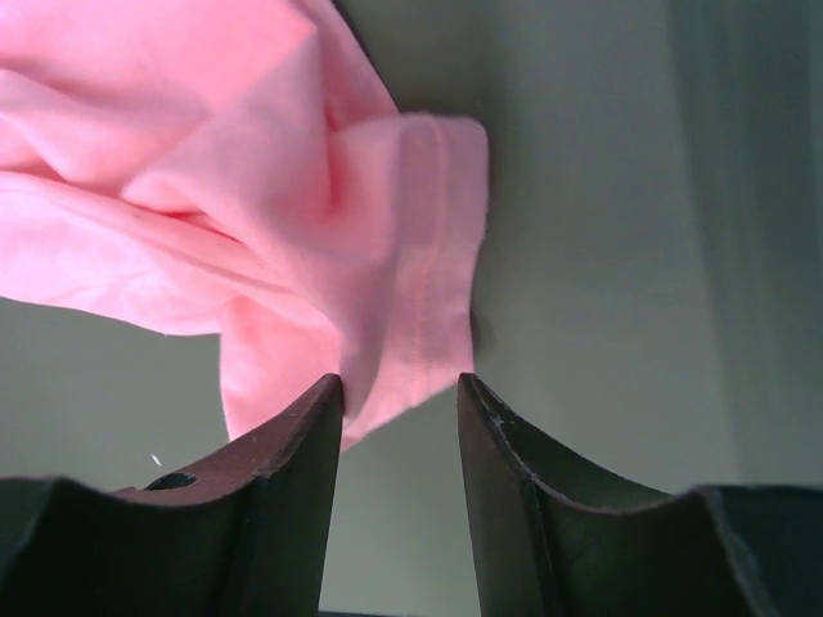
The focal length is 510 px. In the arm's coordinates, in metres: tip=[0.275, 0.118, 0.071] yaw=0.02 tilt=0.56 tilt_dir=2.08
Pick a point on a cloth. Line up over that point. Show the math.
Cloth: pixel (215, 170)
Spot straight below the gripper: (431, 328)
Gap right in the picture ≈ -0.057 m
Gap up in the picture ≈ 0.058 m
Picture right, in the arm's axes = (cos(yaw), sin(yaw)) = (cos(0.02), sin(0.02)) = (1.000, 0.020)
Picture up, in the arm's axes = (-sin(yaw), cos(yaw)) = (-0.020, 1.000)
Move = gap right · picture right + gap up · picture up = -0.057 · (1.000, 0.020) + 0.058 · (-0.020, 1.000) = (-0.058, 0.057) m
Goal = tip + move = (0.275, 0.118) + (-0.058, 0.057) = (0.217, 0.175) m
Length of the move = √((-0.058)² + 0.057²) = 0.081 m
Lined up before the move (within 0.02 m)? 0.081 ≥ 0.02, so no
